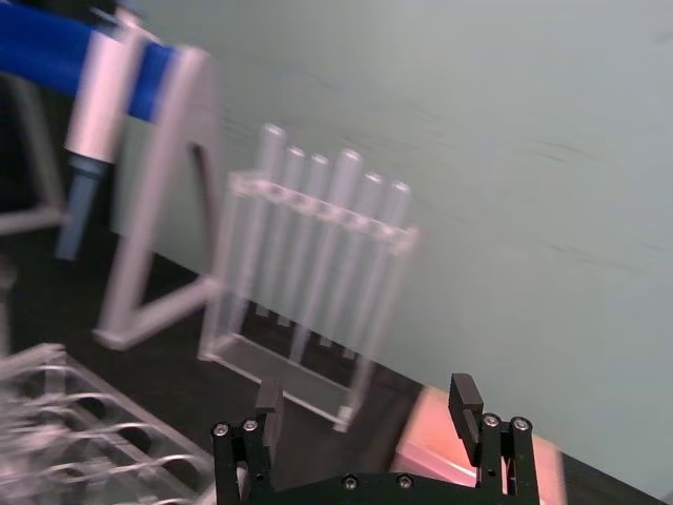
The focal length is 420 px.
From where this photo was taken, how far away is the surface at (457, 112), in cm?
I'd say 65.7 centimeters.
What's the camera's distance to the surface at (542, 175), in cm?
Roughly 62.8 centimeters.
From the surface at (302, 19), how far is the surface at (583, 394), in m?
I get 0.806 meters.
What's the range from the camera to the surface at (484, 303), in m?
It's roughly 0.716 meters from the lens.
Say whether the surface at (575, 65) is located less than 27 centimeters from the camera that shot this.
No.
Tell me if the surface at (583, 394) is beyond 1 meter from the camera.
No.
